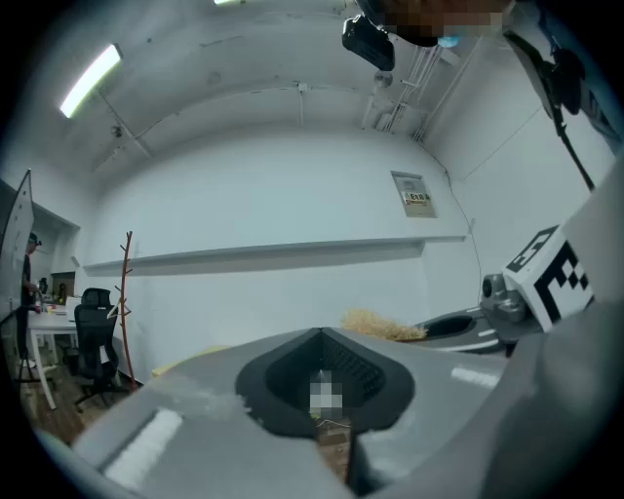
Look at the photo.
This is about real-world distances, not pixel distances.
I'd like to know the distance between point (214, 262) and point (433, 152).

2.801 m.

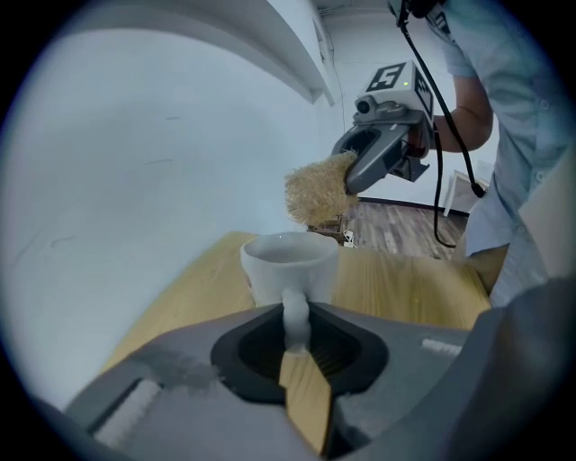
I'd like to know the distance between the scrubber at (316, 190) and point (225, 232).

0.362 m.

